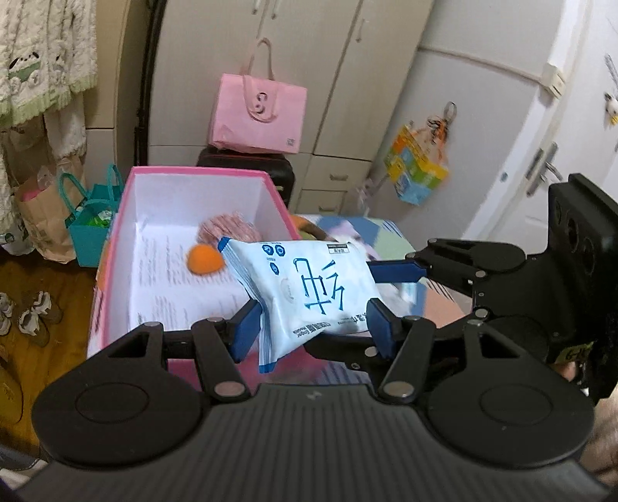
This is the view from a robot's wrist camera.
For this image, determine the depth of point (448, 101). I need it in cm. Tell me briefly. Point (448, 101) sits about 97.0 centimeters away.
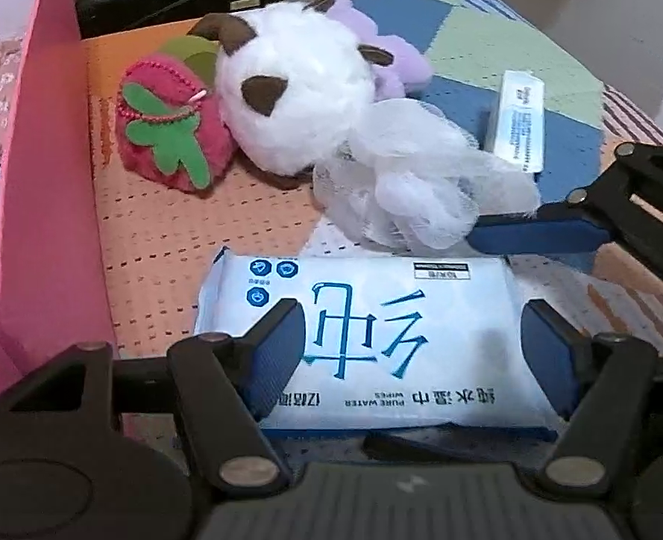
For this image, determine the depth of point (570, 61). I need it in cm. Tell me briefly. Point (570, 61) sits about 36.5 centimeters away.
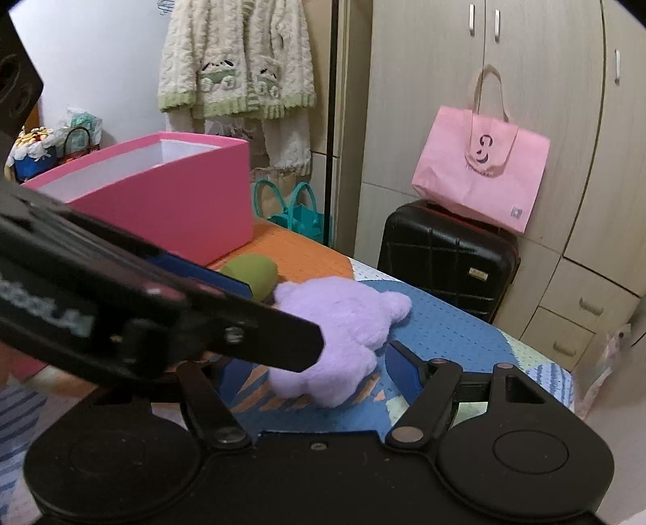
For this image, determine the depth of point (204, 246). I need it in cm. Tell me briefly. Point (204, 246) sits about 27.2 centimeters away.
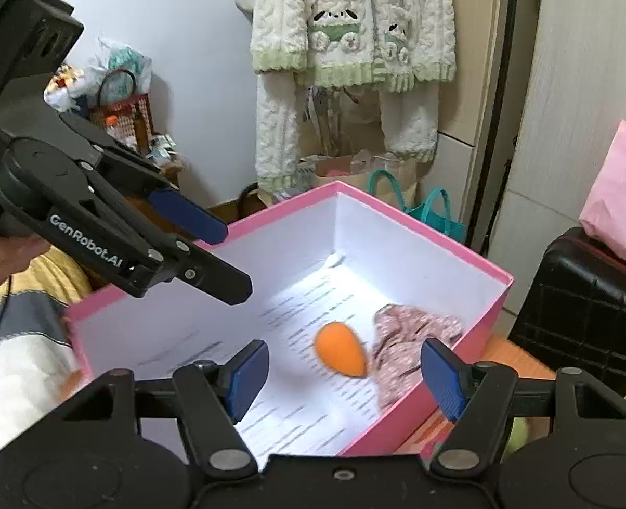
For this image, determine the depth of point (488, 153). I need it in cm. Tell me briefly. Point (488, 153) sits about 75.1 centimeters away.
